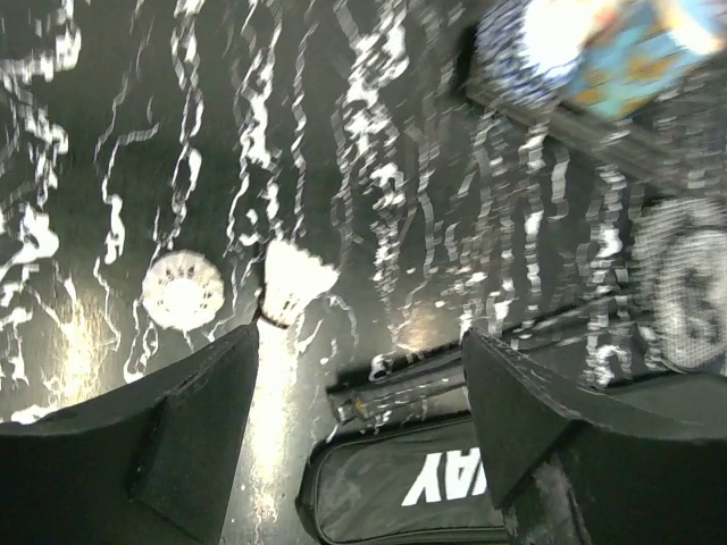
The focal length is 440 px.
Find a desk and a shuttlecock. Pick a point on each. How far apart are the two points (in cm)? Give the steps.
Desk: at (114, 136), depth ≈ 35.7 cm
Shuttlecock: at (298, 278), depth ≈ 37.1 cm
Gap in the image plane ≈ 18.8 cm
Depth gap = 37.1 - 35.7 = 1.4 cm
Distance = √(gap in the image plane² + depth gap²) = √(18.8² + 1.4²) = 18.9 cm
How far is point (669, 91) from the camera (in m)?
0.600
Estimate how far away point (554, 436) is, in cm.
7.4
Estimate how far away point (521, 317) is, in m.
0.509
